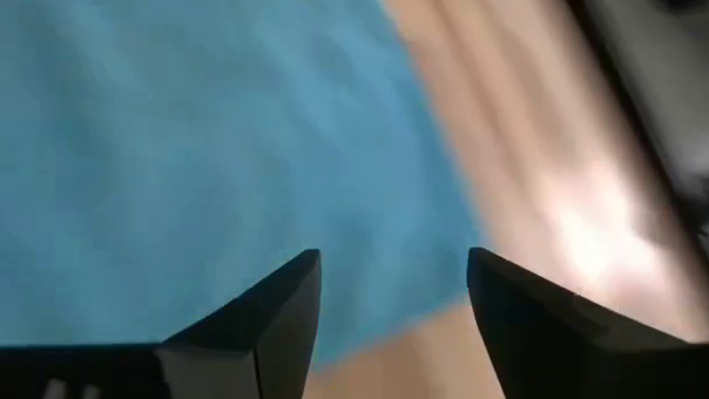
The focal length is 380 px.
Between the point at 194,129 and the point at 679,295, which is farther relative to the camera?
the point at 679,295

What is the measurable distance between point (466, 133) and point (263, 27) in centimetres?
14.2

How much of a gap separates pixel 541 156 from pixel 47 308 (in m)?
0.29

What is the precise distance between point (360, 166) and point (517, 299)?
148 millimetres

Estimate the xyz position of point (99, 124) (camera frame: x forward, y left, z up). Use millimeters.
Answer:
(174, 116, 34)

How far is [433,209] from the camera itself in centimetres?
22.7

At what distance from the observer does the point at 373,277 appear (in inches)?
7.97

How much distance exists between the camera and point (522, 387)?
76mm

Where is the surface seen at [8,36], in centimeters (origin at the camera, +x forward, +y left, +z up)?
(17.1, 15.3, 7.2)

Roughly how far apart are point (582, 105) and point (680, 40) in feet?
0.47

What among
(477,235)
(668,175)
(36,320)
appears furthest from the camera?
(668,175)

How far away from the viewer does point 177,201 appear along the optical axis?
0.18 meters

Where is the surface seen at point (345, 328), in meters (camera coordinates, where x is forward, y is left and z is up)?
(0.190, 0.004, -0.064)

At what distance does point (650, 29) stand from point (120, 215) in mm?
452

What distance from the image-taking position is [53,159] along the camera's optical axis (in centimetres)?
16.4

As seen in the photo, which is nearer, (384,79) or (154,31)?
(154,31)

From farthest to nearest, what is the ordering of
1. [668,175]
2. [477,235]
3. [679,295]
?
[668,175]
[679,295]
[477,235]

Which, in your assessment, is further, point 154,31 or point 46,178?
point 154,31

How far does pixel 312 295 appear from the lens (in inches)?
3.61

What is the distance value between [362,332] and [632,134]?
11.60 inches

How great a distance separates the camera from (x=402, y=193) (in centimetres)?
22.2

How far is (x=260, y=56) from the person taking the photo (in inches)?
8.37

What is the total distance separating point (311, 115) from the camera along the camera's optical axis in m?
0.21
